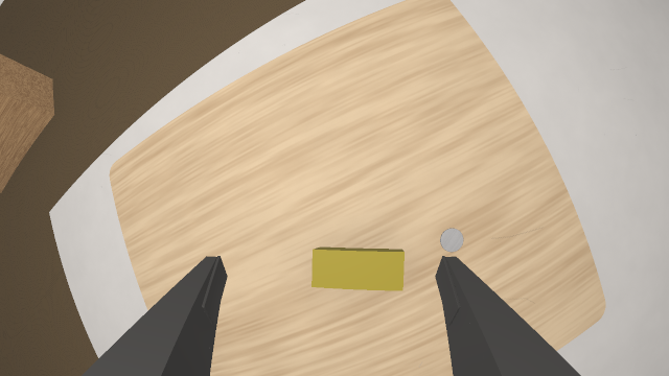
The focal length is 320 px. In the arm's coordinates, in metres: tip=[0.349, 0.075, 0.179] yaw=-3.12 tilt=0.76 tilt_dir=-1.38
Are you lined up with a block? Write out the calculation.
Block: pixel (358, 268)
Going straight down, the gripper lands at: (352, 252)
Offset right in the picture ≈ 0.004 m
Offset up in the picture ≈ -0.012 m
Picture right, in the arm's axes = (cos(yaw), sin(yaw)) = (cos(-3.12), sin(-3.12)) = (-1.000, -0.022)
Picture up, in the arm's axes = (-sin(yaw), cos(yaw)) = (0.022, -1.000)
Move = offset right * picture right + offset up * picture up = 0.004 * (-1.000, -0.022) + (-0.012) * (0.022, -1.000) = (-0.004, 0.012) m
New position = tip + move = (0.349, 0.075) + (-0.004, 0.012) = (0.345, 0.087) m
Length of the move = sqrt((-0.004)^2 + 0.012^2) = 0.013 m
Lined up (within 0.02 m)? 0.013 < 0.02, so yes
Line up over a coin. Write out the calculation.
Coin: pixel (452, 239)
Going straight down, the gripper lands at: (352, 252)
Offset right in the picture ≈ 0.075 m
Offset up in the picture ≈ 0.006 m
Picture right, in the arm's axes = (cos(yaw), sin(yaw)) = (cos(-3.12), sin(-3.12)) = (-1.000, -0.022)
Picture up, in the arm's axes = (-sin(yaw), cos(yaw)) = (0.022, -1.000)
Move = offset right * picture right + offset up * picture up = 0.075 * (-1.000, -0.022) + 0.006 * (0.022, -1.000) = (-0.075, -0.008) m
New position = tip + move = (0.349, 0.075) + (-0.075, -0.008) = (0.274, 0.067) m
Length of the move = sqrt((-0.075)^2 + (-0.008)^2) = 0.075 m
Lined up before the move (within 0.02 m)? 0.075 >= 0.02, so no
